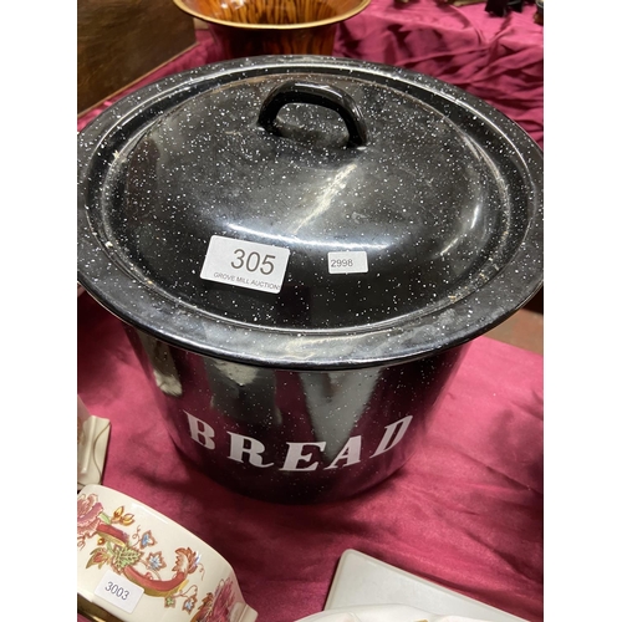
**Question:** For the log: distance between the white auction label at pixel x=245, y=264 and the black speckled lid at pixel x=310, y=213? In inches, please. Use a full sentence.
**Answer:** The distance of the white auction label at pixel x=245, y=264 from the black speckled lid at pixel x=310, y=213 is about 2.1 inches.

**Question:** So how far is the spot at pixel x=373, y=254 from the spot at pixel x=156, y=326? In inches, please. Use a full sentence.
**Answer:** The Euclidean distance from the spot at pixel x=373, y=254 to the spot at pixel x=156, y=326 measures 5.8 inches.

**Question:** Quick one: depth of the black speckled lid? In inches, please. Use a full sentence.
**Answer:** Measured from the camera, the black speckled lid is 22.6 inches away.

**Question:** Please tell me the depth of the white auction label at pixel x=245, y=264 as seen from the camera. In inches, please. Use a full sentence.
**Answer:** The range from the camera to the white auction label at pixel x=245, y=264 is 22.3 inches.

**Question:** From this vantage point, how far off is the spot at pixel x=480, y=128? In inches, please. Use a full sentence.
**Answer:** Seen from the camera, the spot at pixel x=480, y=128 lies at a depth of 27.9 inches.

